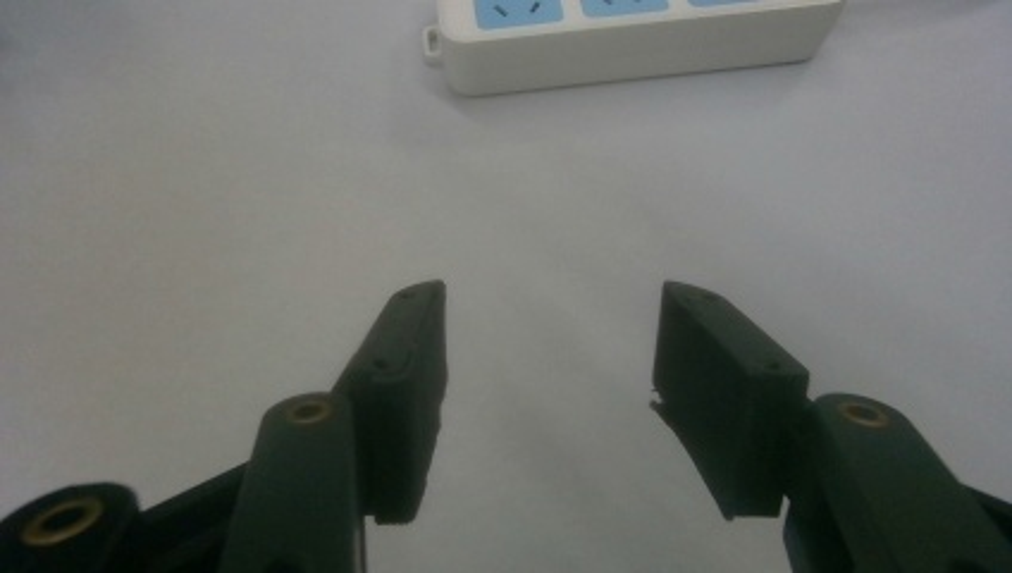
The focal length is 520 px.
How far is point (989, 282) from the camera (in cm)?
17.8
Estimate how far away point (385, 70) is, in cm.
23.6
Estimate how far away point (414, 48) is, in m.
0.24
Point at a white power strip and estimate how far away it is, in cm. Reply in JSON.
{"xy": [507, 44], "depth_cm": 20.3}
